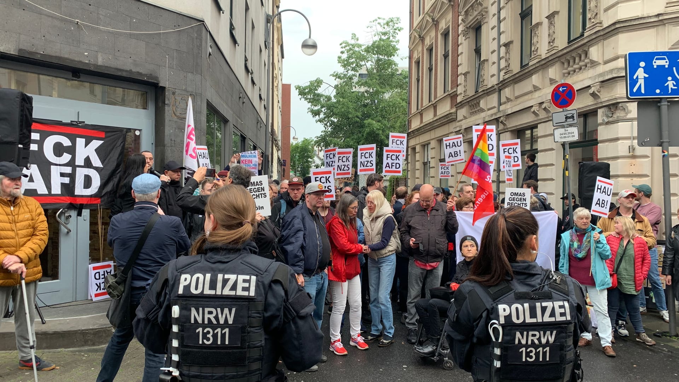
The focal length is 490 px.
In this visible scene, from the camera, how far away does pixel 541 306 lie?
2.50 meters

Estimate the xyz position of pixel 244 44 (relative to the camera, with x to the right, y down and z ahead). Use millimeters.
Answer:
(-3147, -4870, 16125)

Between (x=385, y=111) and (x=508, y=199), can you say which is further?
(x=385, y=111)

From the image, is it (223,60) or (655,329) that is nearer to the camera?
(655,329)

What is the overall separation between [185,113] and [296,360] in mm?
7196

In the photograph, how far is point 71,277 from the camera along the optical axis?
23.8ft

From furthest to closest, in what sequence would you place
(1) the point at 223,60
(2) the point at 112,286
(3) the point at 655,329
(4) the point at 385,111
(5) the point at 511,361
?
(4) the point at 385,111
(1) the point at 223,60
(3) the point at 655,329
(2) the point at 112,286
(5) the point at 511,361

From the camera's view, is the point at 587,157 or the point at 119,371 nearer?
the point at 119,371

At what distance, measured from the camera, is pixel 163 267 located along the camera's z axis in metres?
2.47

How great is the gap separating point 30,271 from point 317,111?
115 ft

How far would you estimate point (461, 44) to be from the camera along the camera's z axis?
20875 mm

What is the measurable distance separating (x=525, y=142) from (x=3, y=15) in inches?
542

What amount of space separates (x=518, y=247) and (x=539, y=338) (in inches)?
18.9

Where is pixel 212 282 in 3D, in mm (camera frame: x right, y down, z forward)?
(-597, 429, 2291)

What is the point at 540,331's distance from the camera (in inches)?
99.2

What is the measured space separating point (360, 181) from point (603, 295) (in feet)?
28.0

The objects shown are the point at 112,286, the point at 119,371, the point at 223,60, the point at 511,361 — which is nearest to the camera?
the point at 511,361

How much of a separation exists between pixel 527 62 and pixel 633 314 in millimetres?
10375

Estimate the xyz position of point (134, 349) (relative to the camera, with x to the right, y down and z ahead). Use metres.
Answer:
(-2.43, 1.87, 5.76)

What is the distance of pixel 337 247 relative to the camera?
237 inches

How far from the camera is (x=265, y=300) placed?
232 centimetres

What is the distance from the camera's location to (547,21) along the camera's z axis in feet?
44.0

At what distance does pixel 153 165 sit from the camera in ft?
27.5
